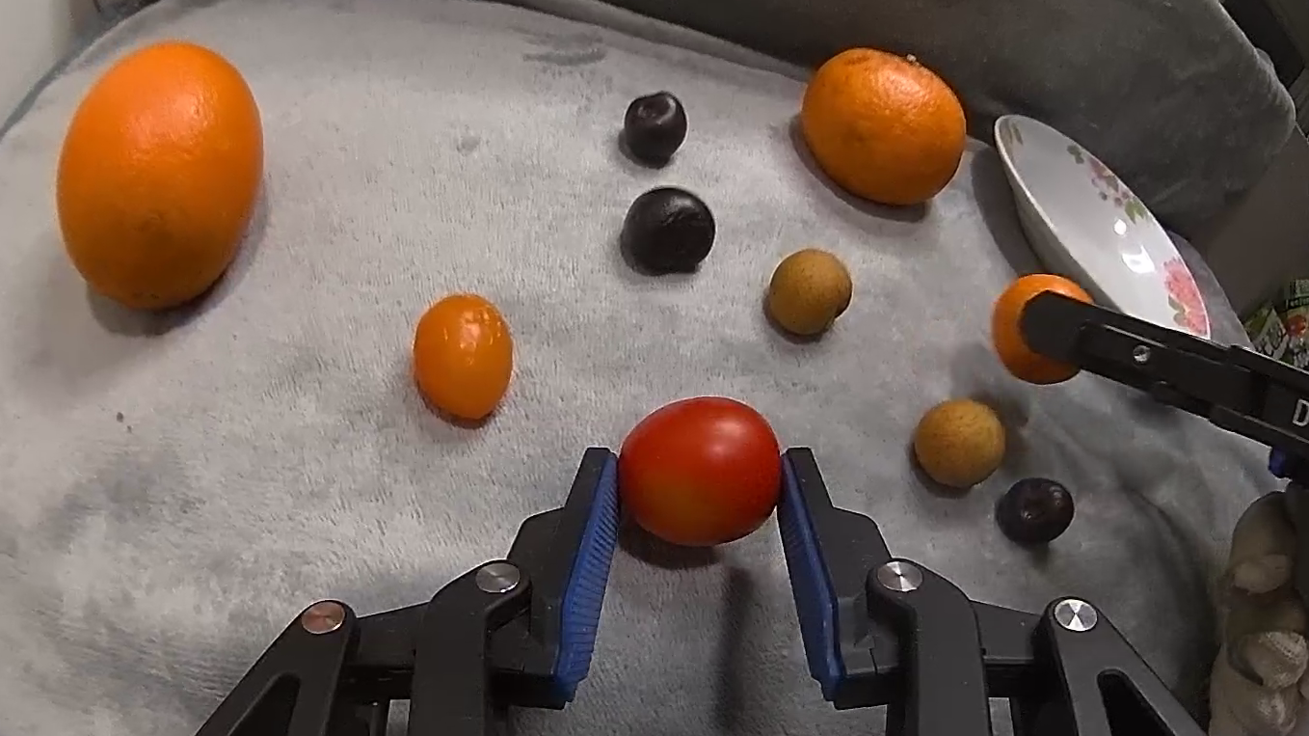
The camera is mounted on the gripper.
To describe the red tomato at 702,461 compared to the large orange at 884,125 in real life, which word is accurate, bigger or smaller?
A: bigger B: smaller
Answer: B
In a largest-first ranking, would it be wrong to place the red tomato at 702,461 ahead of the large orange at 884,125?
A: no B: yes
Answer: B
